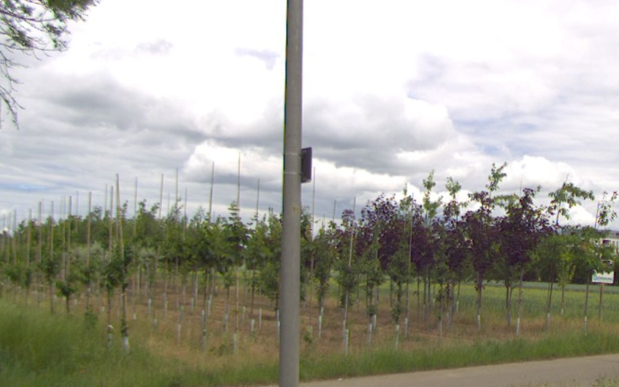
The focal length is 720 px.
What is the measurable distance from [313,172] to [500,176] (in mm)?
23146

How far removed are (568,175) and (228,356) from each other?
1695 cm

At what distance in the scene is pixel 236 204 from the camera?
78.5ft

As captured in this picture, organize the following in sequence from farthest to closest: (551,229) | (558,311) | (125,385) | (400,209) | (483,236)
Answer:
(400,209) → (558,311) → (483,236) → (551,229) → (125,385)

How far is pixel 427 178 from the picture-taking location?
32093 mm

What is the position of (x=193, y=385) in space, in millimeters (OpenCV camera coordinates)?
(-1886, 3056, 12117)

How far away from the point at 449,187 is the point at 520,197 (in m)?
6.75

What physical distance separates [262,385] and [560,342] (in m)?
9.16

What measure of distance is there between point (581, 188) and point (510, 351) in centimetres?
1095

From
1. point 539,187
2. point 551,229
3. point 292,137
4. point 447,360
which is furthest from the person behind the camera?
point 539,187

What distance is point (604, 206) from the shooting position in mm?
24057

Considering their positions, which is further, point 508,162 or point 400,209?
point 400,209

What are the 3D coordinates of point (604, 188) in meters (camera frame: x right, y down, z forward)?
(10.15, -0.25, 23.82)

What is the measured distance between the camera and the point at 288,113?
6535 millimetres

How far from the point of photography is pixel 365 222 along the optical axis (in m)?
31.7

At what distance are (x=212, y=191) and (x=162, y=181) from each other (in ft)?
12.4

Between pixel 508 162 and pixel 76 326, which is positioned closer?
pixel 76 326

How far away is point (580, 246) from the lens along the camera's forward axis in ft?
81.2

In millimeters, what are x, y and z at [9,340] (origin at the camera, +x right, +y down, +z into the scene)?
(-6798, 3312, 17592)

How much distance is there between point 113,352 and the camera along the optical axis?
1465cm

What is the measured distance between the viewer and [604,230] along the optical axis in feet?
78.2

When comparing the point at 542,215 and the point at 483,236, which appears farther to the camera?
the point at 483,236

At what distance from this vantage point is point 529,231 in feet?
76.9
